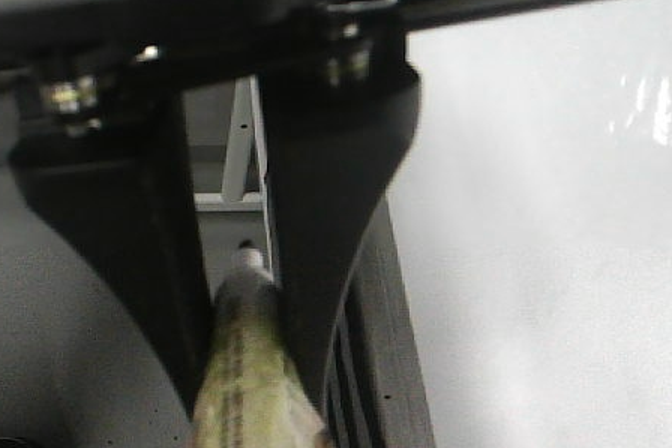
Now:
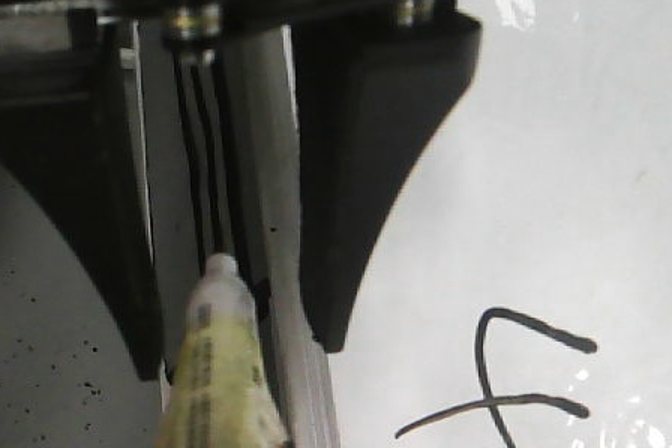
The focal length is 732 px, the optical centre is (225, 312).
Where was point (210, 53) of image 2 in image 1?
moved
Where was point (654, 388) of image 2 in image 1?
out of view
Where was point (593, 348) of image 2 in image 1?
out of view
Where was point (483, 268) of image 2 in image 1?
[619, 442]
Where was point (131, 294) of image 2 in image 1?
moved
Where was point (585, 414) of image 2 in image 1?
out of view
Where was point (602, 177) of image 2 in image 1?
out of view
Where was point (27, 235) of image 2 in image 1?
hidden
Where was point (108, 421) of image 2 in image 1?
out of view
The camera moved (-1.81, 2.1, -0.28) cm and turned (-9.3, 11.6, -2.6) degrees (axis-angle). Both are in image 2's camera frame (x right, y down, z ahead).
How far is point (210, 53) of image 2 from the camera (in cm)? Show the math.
Same point in image 1: it moved, so can't triangulate
Depth by eye ~ 11.6 cm
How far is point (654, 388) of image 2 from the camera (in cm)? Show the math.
Same point in image 1: out of view, so can't triangulate
Depth by eye ~ 22.8 cm
